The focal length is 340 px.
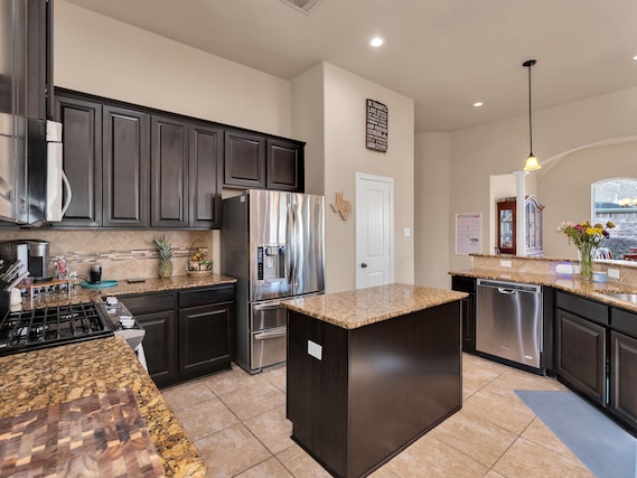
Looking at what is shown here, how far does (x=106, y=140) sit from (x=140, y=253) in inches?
44.0

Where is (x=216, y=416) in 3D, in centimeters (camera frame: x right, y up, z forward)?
(-76, -134, 256)

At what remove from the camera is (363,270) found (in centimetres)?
422

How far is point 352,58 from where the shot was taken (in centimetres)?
377

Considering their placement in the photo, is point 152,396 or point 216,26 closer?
point 152,396

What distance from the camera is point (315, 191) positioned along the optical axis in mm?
3955

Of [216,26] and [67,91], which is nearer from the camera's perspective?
[67,91]

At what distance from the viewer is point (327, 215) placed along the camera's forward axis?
389 cm

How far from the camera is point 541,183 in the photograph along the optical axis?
8.66 m

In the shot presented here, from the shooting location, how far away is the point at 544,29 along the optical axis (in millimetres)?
3178

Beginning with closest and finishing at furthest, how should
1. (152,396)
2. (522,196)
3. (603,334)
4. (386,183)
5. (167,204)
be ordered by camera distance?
(152,396)
(603,334)
(167,204)
(386,183)
(522,196)

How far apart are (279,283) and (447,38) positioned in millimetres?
3014

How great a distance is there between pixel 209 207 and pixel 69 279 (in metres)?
1.31

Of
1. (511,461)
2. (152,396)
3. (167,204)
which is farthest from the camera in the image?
(167,204)

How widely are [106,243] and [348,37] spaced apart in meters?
3.11

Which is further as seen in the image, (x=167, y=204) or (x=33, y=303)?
(x=167, y=204)

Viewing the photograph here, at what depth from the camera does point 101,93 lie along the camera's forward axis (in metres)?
3.14

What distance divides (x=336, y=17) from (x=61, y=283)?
322 centimetres

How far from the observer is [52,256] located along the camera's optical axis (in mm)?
2990

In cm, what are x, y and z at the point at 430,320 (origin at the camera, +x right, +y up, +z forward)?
(79, -58, 234)

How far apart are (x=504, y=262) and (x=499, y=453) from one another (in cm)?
246

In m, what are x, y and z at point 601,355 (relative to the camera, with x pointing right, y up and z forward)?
(2.13, -0.88, 2.46)

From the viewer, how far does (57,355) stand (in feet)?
4.37
